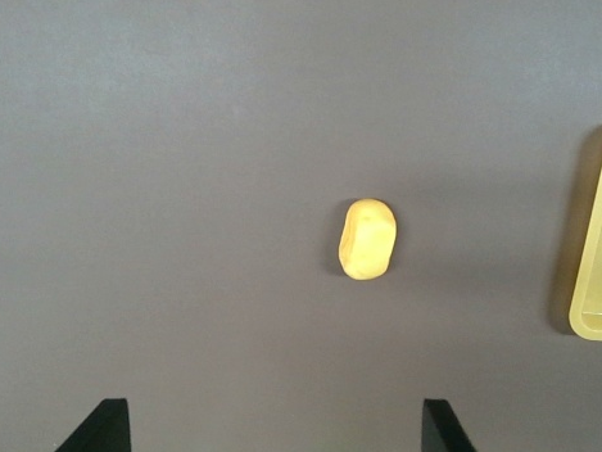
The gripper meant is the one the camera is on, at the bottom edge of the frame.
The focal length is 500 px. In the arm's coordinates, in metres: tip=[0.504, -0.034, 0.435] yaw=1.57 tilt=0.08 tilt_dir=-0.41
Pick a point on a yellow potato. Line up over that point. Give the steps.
Yellow potato: at (369, 238)
Where the gripper would land: (311, 237)
Gap right in the image ≈ 0.064 m
Gap up in the image ≈ 0.006 m
Image right, in the arm's axes = (cos(yaw), sin(yaw)) = (cos(1.57), sin(1.57)) = (0.001, 1.000)
Image up, in the arm's axes = (-sin(yaw), cos(yaw)) = (-1.000, 0.001)
Move = gap right × image right + gap up × image up = 0.064 × (0.001, 1.000) + 0.006 × (-1.000, 0.001) = (-0.006, 0.064) m
Target = tip + move = (0.504, -0.034) + (-0.006, 0.064) = (0.498, 0.030) m
Distance to move = √((-0.006)² + 0.064²) = 0.064 m
Already lined up (within 0.02 m)? 0.064 ≥ 0.02, so no
